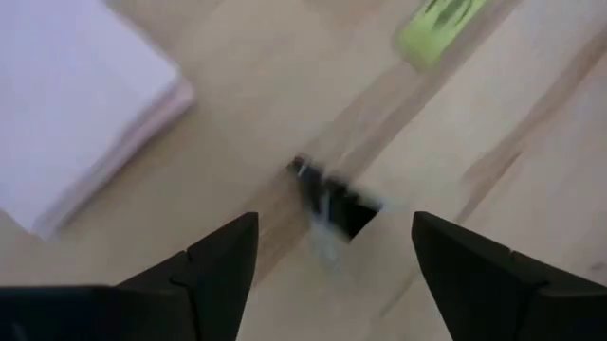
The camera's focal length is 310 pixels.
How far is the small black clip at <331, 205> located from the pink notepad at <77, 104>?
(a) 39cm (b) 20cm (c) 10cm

(c) 10cm

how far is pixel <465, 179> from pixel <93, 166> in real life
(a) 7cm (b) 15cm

(b) 15cm

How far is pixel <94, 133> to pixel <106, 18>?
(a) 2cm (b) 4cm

(b) 4cm

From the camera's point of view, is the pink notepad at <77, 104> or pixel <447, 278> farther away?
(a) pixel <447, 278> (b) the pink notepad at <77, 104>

(b) the pink notepad at <77, 104>

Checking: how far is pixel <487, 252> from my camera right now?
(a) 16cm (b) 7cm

(b) 7cm

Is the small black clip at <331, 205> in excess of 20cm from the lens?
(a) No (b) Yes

(a) No

